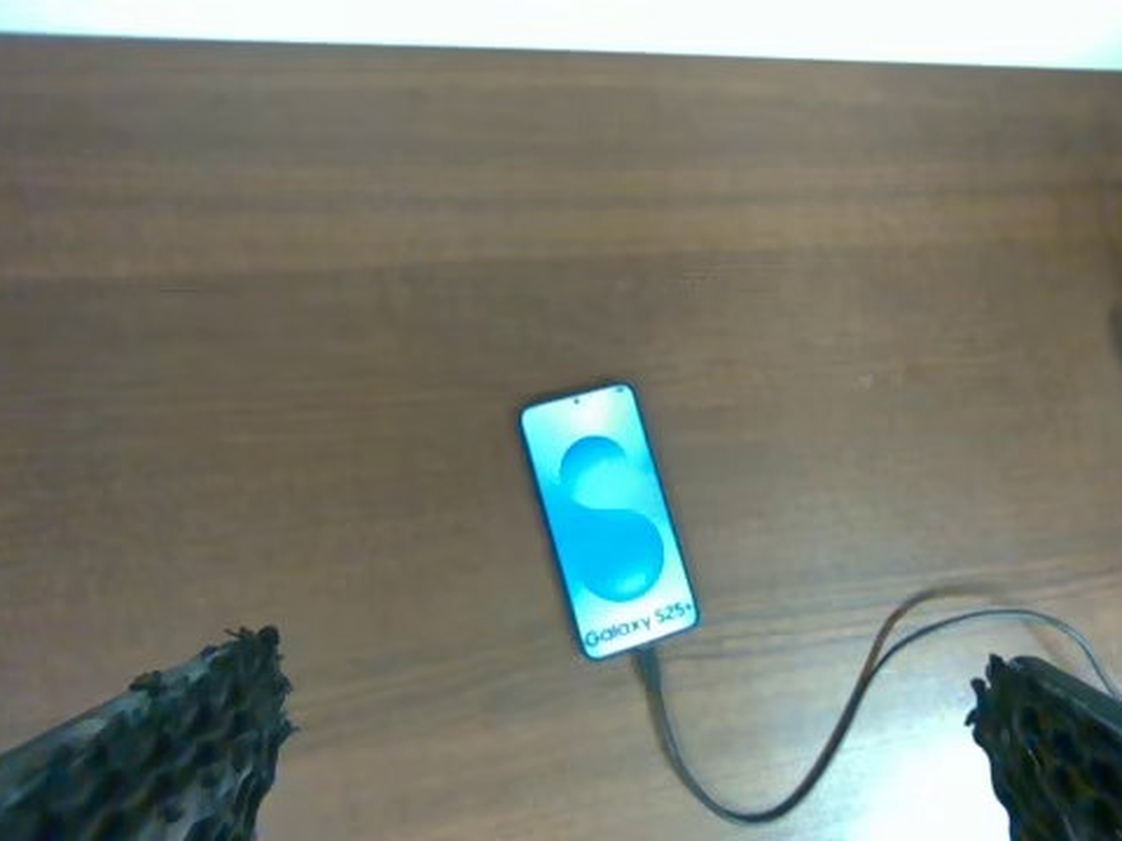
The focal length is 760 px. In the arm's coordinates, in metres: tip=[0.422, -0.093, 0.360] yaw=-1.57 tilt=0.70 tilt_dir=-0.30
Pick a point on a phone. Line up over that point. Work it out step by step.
Phone: at (608, 519)
Spot straight below the gripper: (487, 602)
Gap right in the picture: about 0.069 m
Gap up in the picture: about 0.051 m
Picture right, in the arm's axes = (cos(yaw), sin(yaw)) = (cos(-1.57), sin(-1.57)) = (0.001, -1.000)
Picture up, in the arm's axes = (-sin(yaw), cos(yaw)) = (1.000, 0.001)
Move = gap right * picture right + gap up * picture up = 0.069 * (0.001, -1.000) + 0.051 * (1.000, 0.001) = (0.051, -0.069) m
Target = tip + move = (0.422, -0.093) + (0.051, -0.069) = (0.473, -0.162) m
Distance to move = sqrt(0.051^2 + (-0.069)^2) = 0.086 m
Lined up before the move (within 0.02 m)? 0.086 >= 0.02, so no
